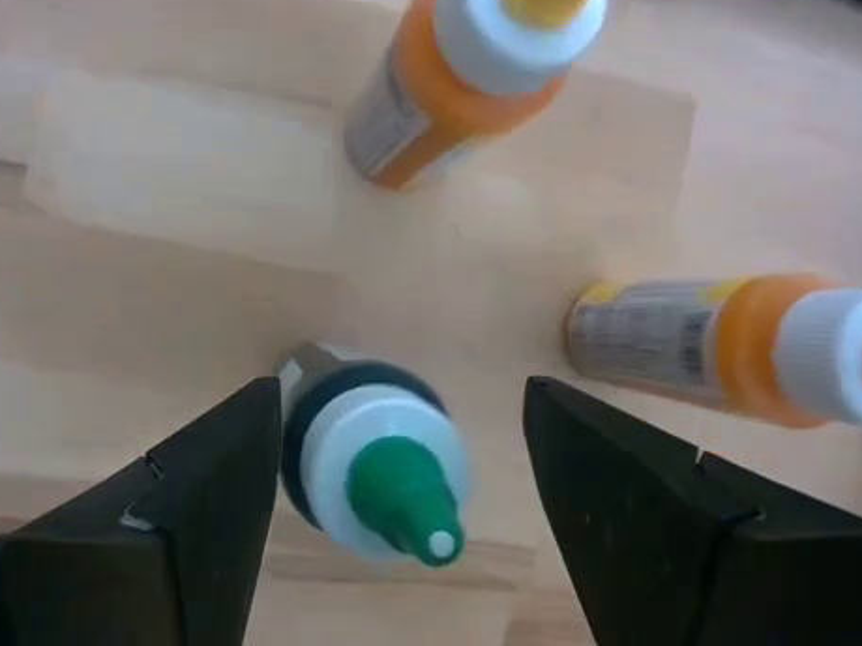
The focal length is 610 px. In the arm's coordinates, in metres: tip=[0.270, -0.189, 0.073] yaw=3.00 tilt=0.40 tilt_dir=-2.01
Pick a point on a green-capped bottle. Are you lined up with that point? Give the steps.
Green-capped bottle: at (371, 463)
Where the gripper would land: (418, 408)
Error right in the image ≈ -0.009 m
Error up in the image ≈ -0.008 m
Image right, in the arm's axes = (cos(yaw), sin(yaw)) = (cos(3.00), sin(3.00)) = (-0.990, 0.141)
Image up, in the arm's axes = (-sin(yaw), cos(yaw)) = (-0.141, -0.990)
Move = error right × image right + error up × image up = -0.009 × (-0.990, 0.141) + (-0.008) × (-0.141, -0.990) = (0.010, 0.007) m
New position = tip + move = (0.270, -0.189) + (0.010, 0.007) = (0.280, -0.182) m
Distance to move = √(0.010² + 0.007²) = 0.012 m
Lined up (within 0.02 m)? 0.012 < 0.02, so yes
